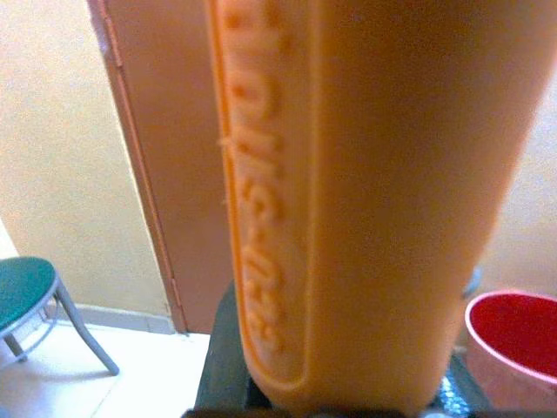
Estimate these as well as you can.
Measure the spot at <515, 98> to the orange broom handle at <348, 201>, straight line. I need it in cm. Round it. 2 cm
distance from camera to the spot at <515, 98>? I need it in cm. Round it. 4 cm
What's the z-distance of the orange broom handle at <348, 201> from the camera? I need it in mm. 48 mm
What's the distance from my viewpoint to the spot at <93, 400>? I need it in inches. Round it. 37 in
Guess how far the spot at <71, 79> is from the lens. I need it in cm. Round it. 84 cm
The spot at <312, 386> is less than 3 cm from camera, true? No
